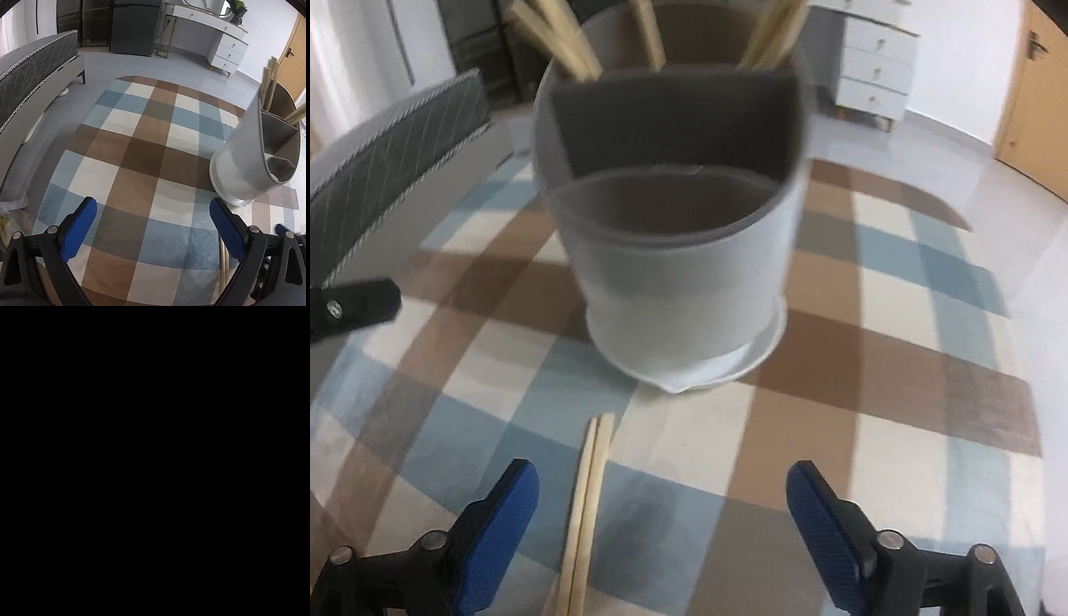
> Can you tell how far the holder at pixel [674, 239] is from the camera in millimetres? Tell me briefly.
115 mm, roughly.
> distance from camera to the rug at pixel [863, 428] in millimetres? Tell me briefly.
175 mm, roughly.
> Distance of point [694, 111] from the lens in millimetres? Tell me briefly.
It's 139 mm away.
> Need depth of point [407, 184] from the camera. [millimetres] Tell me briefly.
I'd say 641 mm.
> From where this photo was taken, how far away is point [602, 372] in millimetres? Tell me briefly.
The camera is 201 mm from point [602, 372].
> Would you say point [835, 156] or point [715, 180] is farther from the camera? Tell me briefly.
I think point [835, 156].
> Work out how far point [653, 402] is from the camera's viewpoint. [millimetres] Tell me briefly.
Close to 189 mm.
